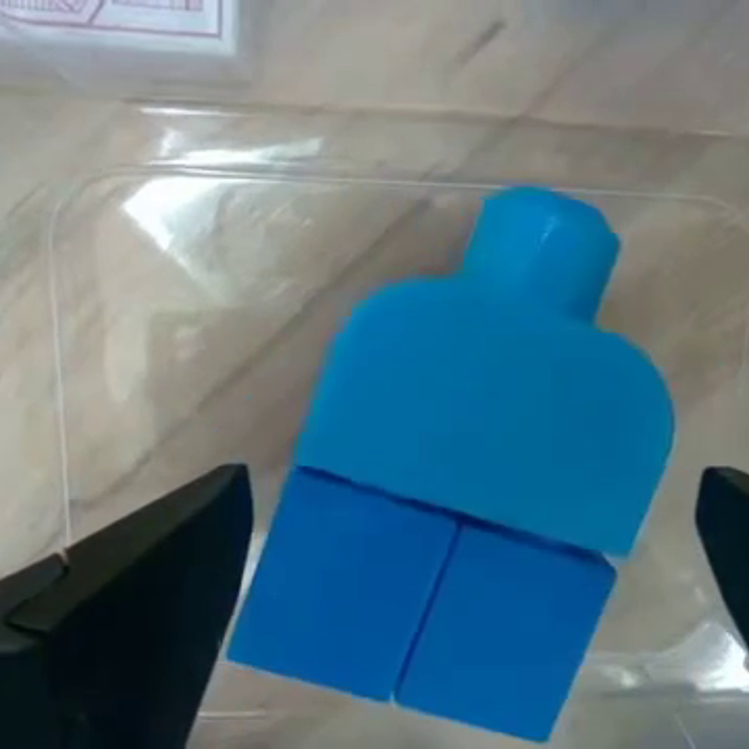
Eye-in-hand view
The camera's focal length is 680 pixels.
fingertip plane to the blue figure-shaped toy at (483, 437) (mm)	12
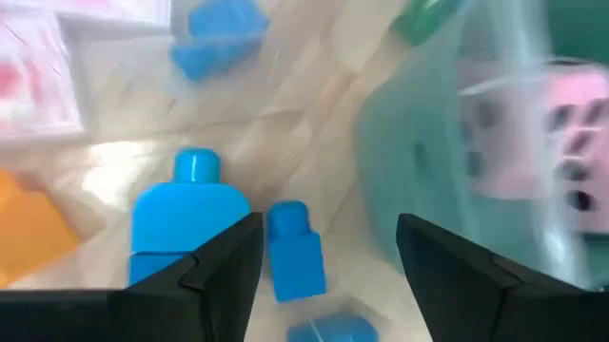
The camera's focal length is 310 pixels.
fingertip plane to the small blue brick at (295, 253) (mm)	60
